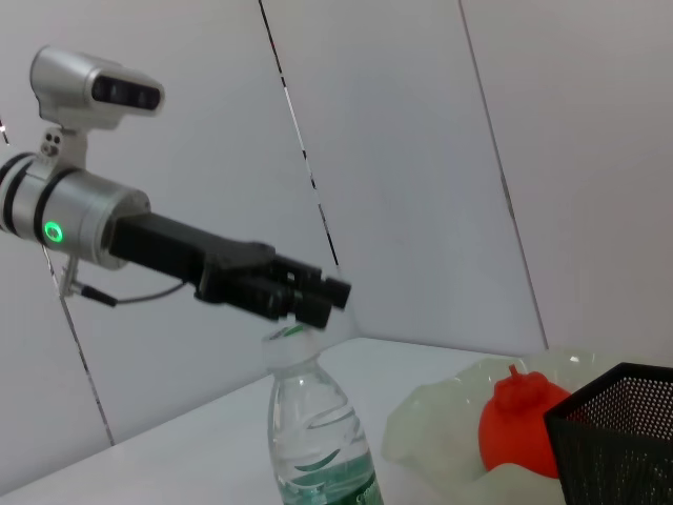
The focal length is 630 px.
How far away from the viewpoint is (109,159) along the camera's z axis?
34.61 inches

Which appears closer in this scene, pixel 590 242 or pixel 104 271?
pixel 590 242

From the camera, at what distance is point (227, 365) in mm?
957

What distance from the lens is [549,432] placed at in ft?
1.101

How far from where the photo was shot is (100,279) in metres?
0.875

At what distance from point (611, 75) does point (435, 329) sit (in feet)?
1.410

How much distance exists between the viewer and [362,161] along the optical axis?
89.7cm

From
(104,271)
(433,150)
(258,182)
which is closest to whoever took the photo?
(433,150)

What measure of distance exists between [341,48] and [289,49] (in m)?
0.135

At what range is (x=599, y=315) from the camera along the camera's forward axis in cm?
64.2

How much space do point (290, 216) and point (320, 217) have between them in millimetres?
51

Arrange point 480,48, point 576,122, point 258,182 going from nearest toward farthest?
point 576,122
point 480,48
point 258,182

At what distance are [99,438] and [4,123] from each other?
43.2cm

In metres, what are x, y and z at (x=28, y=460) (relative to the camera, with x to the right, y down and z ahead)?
(-0.408, 0.268, 0.833)

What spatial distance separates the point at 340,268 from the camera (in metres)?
1.041

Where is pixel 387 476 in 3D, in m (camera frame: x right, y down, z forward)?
(0.038, 0.193, 0.557)

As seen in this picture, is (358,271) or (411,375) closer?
(411,375)

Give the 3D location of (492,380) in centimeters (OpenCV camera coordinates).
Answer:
(13.4, 11.4, 57.4)

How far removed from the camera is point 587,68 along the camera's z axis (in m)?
0.569

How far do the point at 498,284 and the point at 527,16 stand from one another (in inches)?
11.71

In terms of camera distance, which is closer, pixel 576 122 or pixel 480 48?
pixel 576 122

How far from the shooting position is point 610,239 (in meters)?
0.604

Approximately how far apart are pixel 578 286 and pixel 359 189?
37.2 centimetres
